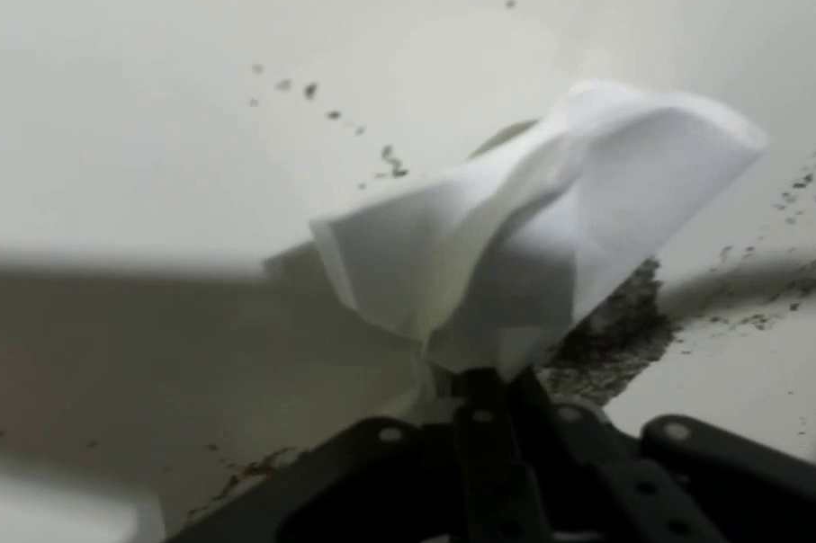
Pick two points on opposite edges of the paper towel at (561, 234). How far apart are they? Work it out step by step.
Actual span ~ 4.1 cm
Opposite edges: (512, 138), (597, 305)
Apparent span = sqrt((597 - 512)**2 + (305 - 138)**2) = 187 px
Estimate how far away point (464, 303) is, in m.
0.139
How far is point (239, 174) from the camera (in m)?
0.127
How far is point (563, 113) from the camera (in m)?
0.131
